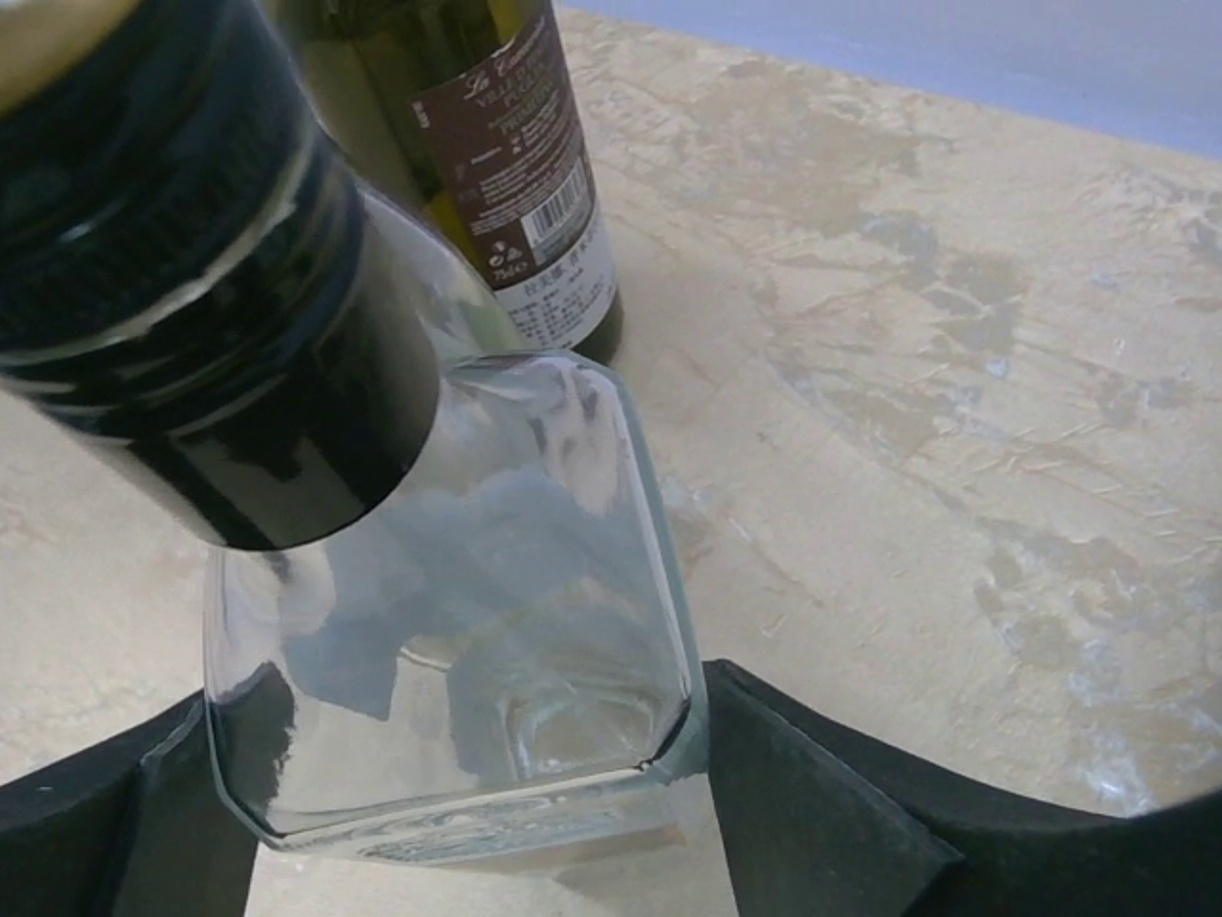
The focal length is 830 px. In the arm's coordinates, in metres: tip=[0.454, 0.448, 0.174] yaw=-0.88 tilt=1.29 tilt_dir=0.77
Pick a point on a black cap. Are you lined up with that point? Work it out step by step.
Black cap: at (33, 153)
Spot straight below the gripper: (488, 672)
Error right in the picture ≈ -0.002 m
Error up in the picture ≈ 0.007 m
Picture right, in the arm's axes = (cos(yaw), sin(yaw)) = (cos(-0.88), sin(-0.88)) = (0.637, -0.771)
Picture up, in the arm's axes = (-sin(yaw), cos(yaw)) = (0.771, 0.637)
Move = error right × picture right + error up × picture up = -0.002 × (0.637, -0.771) + 0.007 × (0.771, 0.637) = (0.004, 0.006) m
New position = tip + move = (0.454, 0.448) + (0.004, 0.006) = (0.458, 0.454) m
Length of the move = √(0.004² + 0.006²) = 0.007 m
Lined up (within 0.02 m)? 0.007 < 0.02, so yes
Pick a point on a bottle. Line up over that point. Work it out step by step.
Bottle: at (113, 230)
Spot straight below the gripper: (488, 672)
Error right in the picture ≈ -0.001 m
Error up in the picture ≈ 0.006 m
Picture right, in the arm's axes = (cos(yaw), sin(yaw)) = (cos(-0.88), sin(-0.88)) = (0.637, -0.771)
Picture up, in the arm's axes = (-sin(yaw), cos(yaw)) = (0.771, 0.637)
Move = error right × picture right + error up × picture up = -0.001 × (0.637, -0.771) + 0.006 × (0.771, 0.637) = (0.004, 0.005) m
New position = tip + move = (0.454, 0.448) + (0.004, 0.005) = (0.458, 0.453) m
Length of the move = √(0.004² + 0.005²) = 0.006 m
Lined up already (within 0.02 m)? 0.006 < 0.02, so yes
